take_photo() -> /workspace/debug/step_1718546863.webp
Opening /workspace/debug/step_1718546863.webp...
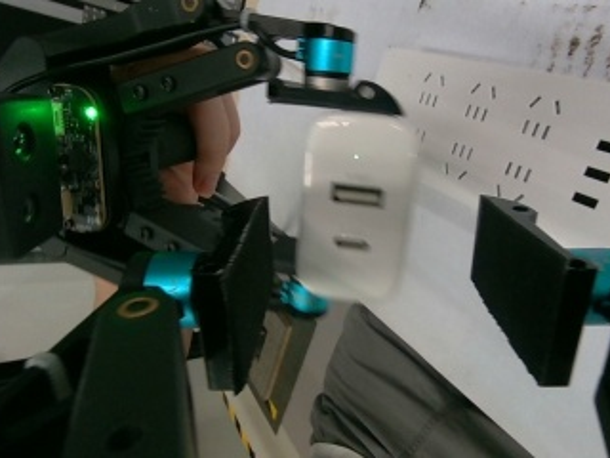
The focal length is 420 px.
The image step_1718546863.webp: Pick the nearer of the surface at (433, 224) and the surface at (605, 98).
surface at (605, 98)
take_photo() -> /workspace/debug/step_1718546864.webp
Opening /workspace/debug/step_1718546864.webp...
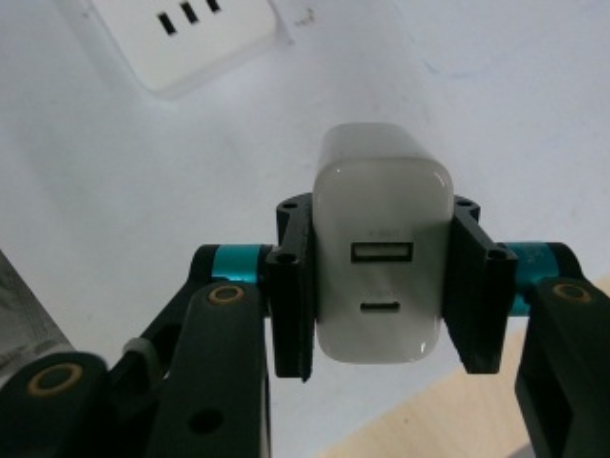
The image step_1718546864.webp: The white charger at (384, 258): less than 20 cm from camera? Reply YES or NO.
YES
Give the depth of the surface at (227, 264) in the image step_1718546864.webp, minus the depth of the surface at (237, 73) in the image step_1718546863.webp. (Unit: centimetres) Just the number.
-3.9
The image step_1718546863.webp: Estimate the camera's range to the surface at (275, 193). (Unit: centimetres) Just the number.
51.1
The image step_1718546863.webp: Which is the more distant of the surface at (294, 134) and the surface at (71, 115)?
surface at (294, 134)
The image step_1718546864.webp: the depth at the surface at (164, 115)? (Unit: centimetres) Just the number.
27.2
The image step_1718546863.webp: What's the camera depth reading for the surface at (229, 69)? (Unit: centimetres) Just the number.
13.0
